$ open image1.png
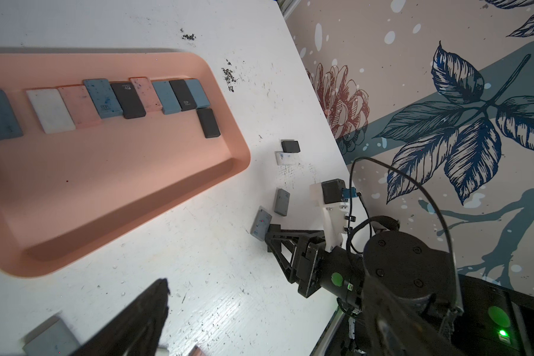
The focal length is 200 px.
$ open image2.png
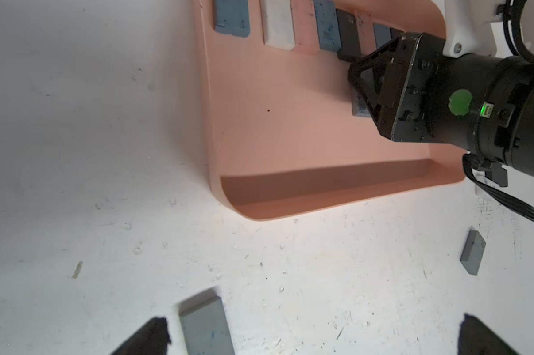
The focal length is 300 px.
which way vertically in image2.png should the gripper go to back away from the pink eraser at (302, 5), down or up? down
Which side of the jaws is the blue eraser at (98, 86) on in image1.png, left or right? left
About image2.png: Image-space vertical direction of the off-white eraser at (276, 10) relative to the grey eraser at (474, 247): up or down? up
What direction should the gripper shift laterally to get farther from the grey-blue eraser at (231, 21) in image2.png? right
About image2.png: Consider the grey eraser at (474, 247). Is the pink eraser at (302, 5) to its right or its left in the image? left
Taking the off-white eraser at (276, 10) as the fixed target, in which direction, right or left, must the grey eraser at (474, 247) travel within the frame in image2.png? left
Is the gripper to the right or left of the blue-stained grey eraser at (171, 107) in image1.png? right
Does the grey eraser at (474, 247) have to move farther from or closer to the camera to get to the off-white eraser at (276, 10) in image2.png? closer
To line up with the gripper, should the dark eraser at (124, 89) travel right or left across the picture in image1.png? right
